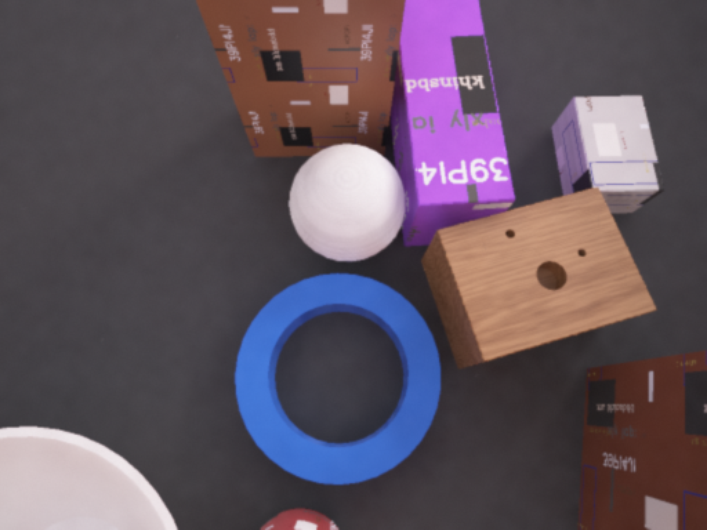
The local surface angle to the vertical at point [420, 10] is 90 degrees.
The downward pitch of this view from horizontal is 73 degrees.
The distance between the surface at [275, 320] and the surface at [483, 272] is 12 cm.
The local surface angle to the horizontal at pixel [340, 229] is 49 degrees.
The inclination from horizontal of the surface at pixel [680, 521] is 90 degrees.
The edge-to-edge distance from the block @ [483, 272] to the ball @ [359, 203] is 2 cm.
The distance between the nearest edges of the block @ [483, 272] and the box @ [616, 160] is 1 cm.
